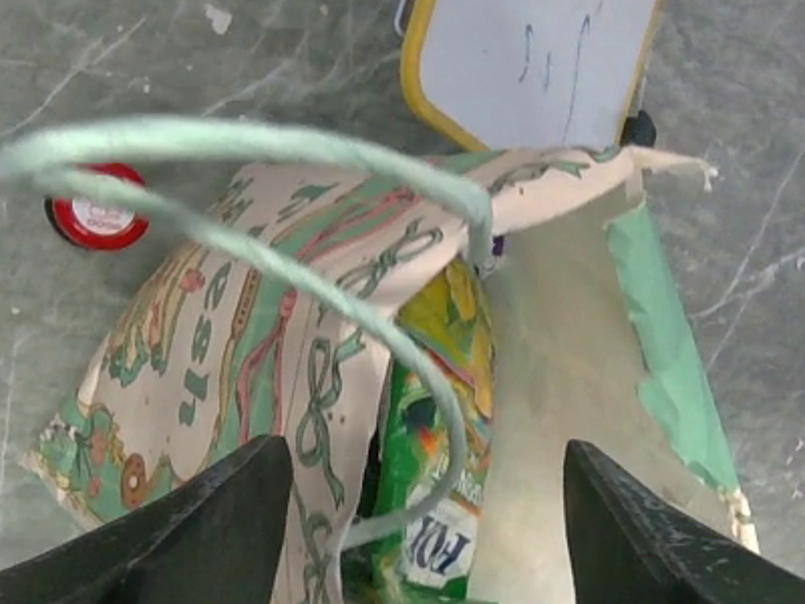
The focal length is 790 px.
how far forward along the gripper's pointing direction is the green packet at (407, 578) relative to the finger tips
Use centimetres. 4.7 centimetres.
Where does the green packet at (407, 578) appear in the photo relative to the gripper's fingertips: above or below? Below.
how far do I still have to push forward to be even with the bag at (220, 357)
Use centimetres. 5.5 centimetres.
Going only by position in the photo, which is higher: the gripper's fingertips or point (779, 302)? Point (779, 302).
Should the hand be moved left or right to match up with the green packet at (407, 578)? Left.
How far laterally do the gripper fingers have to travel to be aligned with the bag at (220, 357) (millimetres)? Left: 66 millimetres.
